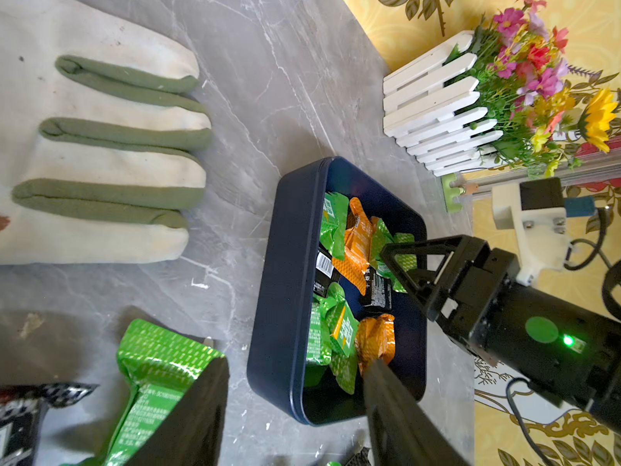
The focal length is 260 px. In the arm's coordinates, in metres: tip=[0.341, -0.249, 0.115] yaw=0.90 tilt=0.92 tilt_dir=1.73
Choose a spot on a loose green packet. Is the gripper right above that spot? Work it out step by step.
Loose green packet: at (159, 363)
Where the gripper would land: (184, 327)
Gap right in the image: about -0.016 m
Gap up in the image: about -0.017 m
Image right, in the arm's axes = (cos(yaw), sin(yaw)) = (cos(0.90), sin(0.90)) = (0.622, 0.783)
Image up, in the arm's axes = (-sin(yaw), cos(yaw)) = (-0.783, 0.622)
Move = gap right * image right + gap up * image up = -0.016 * (0.622, 0.783) + (-0.017) * (-0.783, 0.622) = (0.003, -0.023) m
New position = tip + move = (0.341, -0.249) + (0.003, -0.023) = (0.344, -0.272) m
Distance to move = sqrt(0.003^2 + (-0.023)^2) = 0.023 m
Lined up (within 0.02 m)? 0.023 >= 0.02, so no
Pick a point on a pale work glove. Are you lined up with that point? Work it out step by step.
Pale work glove: at (79, 141)
Where the gripper would land: (184, 327)
Gap right in the image: about -0.066 m
Gap up in the image: about 0.101 m
Image right, in the arm's axes = (cos(yaw), sin(yaw)) = (cos(0.90), sin(0.90)) = (0.622, 0.783)
Image up, in the arm's axes = (-sin(yaw), cos(yaw)) = (-0.783, 0.622)
Move = gap right * image right + gap up * image up = -0.066 * (0.622, 0.783) + 0.101 * (-0.783, 0.622) = (-0.120, 0.011) m
New position = tip + move = (0.341, -0.249) + (-0.120, 0.011) = (0.221, -0.238) m
Distance to move = sqrt((-0.120)^2 + 0.011^2) = 0.121 m
Lined up (within 0.02 m)? 0.121 >= 0.02, so no
